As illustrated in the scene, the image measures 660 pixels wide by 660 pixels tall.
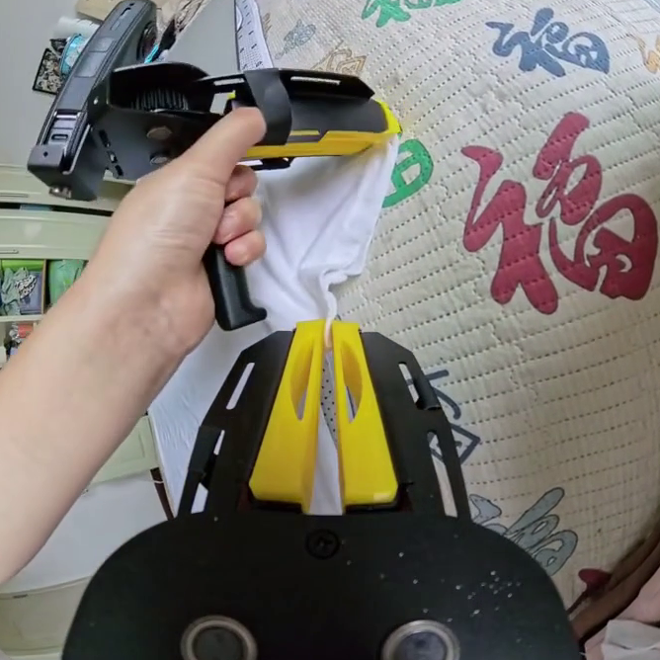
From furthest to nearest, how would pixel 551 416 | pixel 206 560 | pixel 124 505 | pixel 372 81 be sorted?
pixel 124 505 > pixel 372 81 > pixel 551 416 > pixel 206 560

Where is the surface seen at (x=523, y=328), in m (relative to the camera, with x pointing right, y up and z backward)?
(0.130, 0.001, -0.162)

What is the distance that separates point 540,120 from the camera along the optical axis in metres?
0.132

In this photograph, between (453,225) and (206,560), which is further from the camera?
(453,225)

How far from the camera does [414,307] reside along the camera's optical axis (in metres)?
0.213

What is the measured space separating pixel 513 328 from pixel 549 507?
0.474ft

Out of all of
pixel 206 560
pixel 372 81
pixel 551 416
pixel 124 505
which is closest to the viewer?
pixel 206 560

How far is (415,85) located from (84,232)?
9.718 feet

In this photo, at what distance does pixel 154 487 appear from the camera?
244.8cm

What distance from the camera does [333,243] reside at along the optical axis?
0.250m

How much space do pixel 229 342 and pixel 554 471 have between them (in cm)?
36.6

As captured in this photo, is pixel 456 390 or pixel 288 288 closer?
pixel 456 390

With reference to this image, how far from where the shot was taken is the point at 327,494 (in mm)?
271

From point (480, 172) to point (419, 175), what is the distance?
0.050 m

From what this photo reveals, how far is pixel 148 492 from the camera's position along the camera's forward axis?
237.8 centimetres

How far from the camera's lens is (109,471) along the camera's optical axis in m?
1.752

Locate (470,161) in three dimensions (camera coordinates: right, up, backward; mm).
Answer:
(106, 126, -173)

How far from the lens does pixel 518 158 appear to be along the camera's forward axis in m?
0.150

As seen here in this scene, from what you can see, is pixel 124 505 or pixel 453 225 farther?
pixel 124 505

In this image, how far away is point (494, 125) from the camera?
156mm

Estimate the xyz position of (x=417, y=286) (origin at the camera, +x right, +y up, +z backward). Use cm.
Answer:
(6.8, 3.4, -21.0)

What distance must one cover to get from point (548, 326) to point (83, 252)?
3022 mm

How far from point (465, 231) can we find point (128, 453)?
2.800 meters
